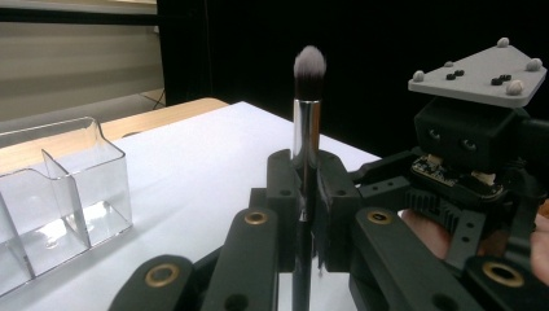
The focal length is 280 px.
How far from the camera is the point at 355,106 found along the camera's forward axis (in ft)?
3.341

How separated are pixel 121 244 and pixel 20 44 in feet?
4.427

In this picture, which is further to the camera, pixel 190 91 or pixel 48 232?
pixel 190 91

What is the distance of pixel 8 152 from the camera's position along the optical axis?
0.729 feet

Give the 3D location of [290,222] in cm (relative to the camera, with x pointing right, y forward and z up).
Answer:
(0.4, 7.8, -1.9)

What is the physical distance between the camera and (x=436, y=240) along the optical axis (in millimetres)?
171

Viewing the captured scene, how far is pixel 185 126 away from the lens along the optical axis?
0.492 m

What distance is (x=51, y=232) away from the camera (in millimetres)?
216

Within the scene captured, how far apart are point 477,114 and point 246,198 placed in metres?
0.261

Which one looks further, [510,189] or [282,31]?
[282,31]

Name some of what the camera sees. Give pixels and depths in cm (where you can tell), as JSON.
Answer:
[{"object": "clear box", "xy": [57, 195]}, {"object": "makeup brush", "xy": [307, 123], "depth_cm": 8.6}]

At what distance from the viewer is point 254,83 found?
1290mm

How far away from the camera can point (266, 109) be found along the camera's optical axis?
1.298 meters

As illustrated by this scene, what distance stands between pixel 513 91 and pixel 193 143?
399mm

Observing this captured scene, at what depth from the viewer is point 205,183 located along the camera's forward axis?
366 mm

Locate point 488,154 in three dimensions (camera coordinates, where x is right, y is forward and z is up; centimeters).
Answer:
(11.0, 14.4, 0.0)

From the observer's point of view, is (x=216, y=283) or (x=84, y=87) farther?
(x=84, y=87)

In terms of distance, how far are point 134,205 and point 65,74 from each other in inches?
53.97
